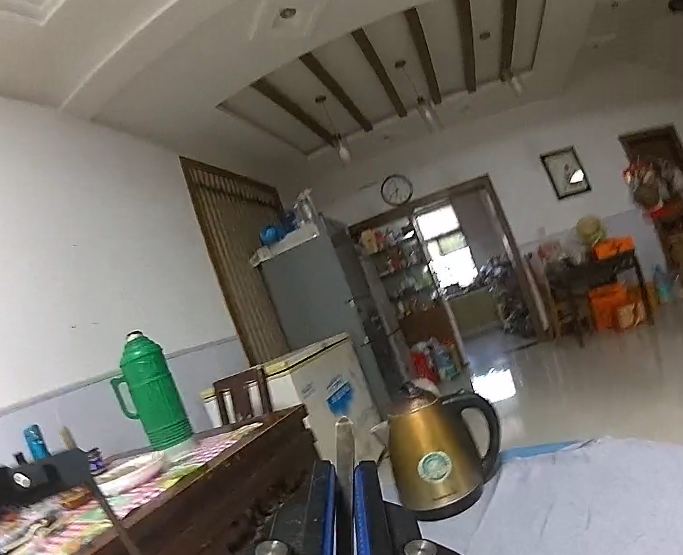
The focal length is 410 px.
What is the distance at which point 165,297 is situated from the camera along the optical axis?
212.8 centimetres

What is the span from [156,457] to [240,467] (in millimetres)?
206

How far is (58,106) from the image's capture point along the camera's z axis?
1.726m

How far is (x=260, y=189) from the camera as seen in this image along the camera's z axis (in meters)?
3.848

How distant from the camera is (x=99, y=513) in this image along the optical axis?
1.777ft

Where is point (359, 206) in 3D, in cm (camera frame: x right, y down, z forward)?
(21.2, -85.1, 477.2)

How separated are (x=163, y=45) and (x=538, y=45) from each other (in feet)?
10.241

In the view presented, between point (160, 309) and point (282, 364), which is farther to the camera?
point (160, 309)

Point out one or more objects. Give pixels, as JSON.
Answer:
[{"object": "flat grey metal utensil handle", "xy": [344, 448]}]

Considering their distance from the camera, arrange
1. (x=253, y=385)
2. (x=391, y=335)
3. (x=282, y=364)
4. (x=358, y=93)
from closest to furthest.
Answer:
(x=253, y=385)
(x=282, y=364)
(x=358, y=93)
(x=391, y=335)

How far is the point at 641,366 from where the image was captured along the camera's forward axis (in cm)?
221.1

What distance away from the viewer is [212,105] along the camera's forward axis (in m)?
2.511

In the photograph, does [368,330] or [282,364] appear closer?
[282,364]

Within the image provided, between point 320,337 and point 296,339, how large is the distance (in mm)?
203

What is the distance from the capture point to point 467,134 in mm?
4347

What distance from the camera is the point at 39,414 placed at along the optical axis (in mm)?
1154

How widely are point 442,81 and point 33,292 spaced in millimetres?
3624

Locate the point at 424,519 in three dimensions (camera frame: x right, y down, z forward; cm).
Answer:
(14.3, 39.7, 57.5)
